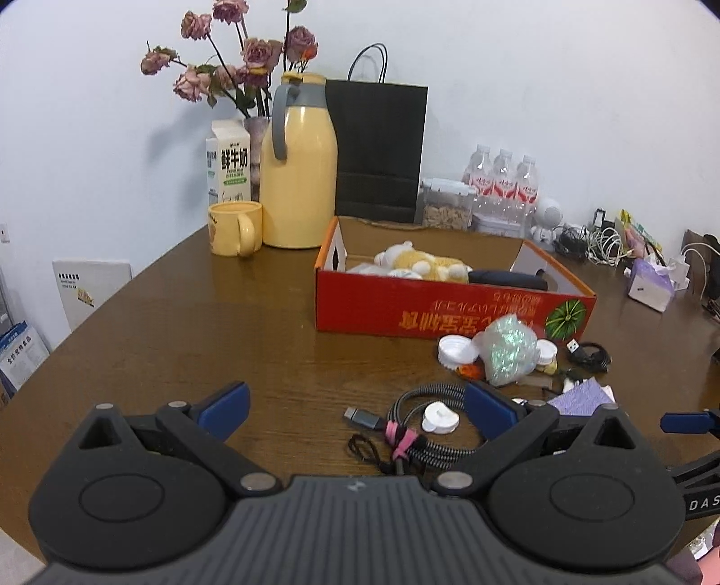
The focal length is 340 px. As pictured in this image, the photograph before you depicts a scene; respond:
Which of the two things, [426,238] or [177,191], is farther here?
[177,191]

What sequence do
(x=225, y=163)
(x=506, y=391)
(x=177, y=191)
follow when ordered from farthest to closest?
(x=177, y=191) → (x=225, y=163) → (x=506, y=391)

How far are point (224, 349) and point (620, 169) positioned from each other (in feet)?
3.54

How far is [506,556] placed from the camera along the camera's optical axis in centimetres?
3.7

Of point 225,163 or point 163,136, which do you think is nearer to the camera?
point 225,163

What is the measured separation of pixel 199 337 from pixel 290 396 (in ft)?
0.44

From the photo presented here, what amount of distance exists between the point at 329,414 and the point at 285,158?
41.6cm

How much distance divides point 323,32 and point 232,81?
0.831 feet

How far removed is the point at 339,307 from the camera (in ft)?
1.11

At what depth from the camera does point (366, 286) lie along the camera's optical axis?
0.33m

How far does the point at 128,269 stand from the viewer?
2.853 ft

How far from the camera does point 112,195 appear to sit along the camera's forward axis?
767 millimetres

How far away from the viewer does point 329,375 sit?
295 mm

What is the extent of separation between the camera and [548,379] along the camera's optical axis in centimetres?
30.0

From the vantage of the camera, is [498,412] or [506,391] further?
[506,391]

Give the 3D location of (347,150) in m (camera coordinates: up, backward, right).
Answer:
(0.308, -0.644, -0.022)

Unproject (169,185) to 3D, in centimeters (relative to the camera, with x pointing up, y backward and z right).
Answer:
(31.0, -76.6, -50.9)

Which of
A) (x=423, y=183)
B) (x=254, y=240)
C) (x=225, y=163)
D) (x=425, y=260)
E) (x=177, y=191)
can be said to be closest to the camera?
(x=425, y=260)

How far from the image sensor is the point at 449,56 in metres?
0.62

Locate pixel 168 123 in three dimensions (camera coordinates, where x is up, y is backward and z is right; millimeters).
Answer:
(463, -690, -496)

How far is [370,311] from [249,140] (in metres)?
0.47

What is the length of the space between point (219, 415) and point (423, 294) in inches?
9.87

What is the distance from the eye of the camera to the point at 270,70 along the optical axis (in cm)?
50.0
